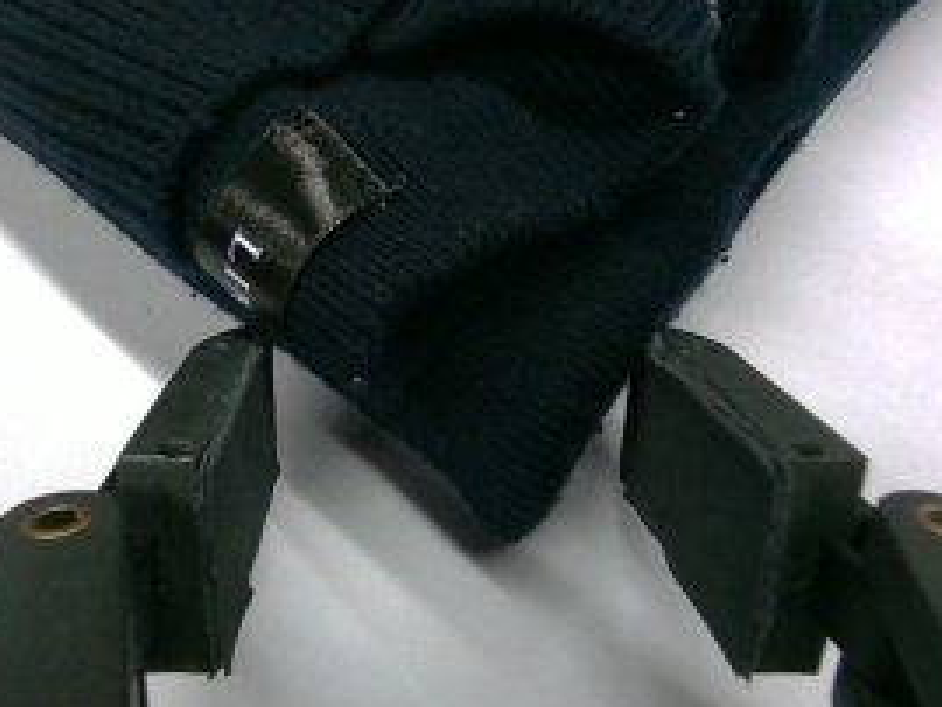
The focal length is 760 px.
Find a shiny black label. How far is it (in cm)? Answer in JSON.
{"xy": [281, 208], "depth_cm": 9.0}
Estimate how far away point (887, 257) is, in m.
0.13
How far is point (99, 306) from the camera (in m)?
0.12
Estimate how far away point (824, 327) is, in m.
0.12
